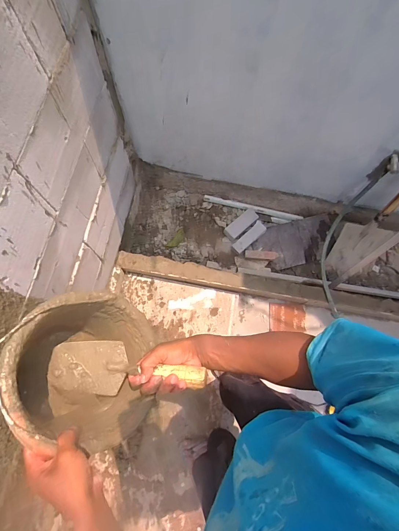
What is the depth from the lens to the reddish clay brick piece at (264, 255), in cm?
146.1
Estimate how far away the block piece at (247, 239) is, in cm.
149.8
